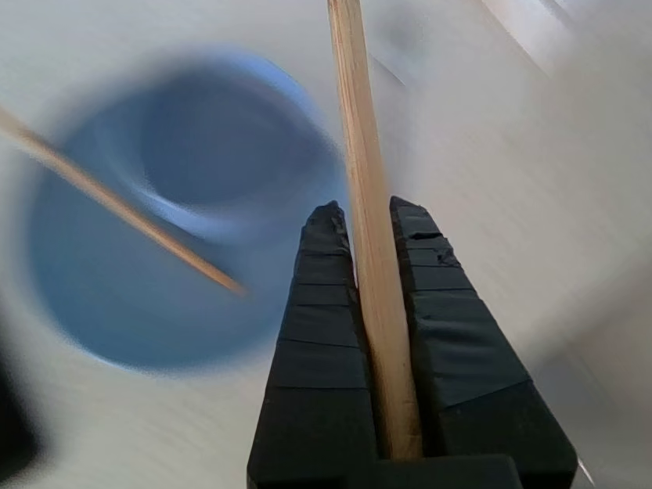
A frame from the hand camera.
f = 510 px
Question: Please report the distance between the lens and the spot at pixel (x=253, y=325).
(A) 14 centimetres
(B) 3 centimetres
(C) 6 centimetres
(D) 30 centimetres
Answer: (D)

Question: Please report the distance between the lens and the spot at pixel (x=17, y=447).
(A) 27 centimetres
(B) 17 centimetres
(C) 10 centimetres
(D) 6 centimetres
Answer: (A)

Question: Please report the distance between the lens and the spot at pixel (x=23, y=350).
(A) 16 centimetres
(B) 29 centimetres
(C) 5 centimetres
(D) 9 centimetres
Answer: (B)

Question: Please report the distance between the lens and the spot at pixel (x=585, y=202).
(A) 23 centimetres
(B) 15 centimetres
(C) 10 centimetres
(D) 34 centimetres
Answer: (D)

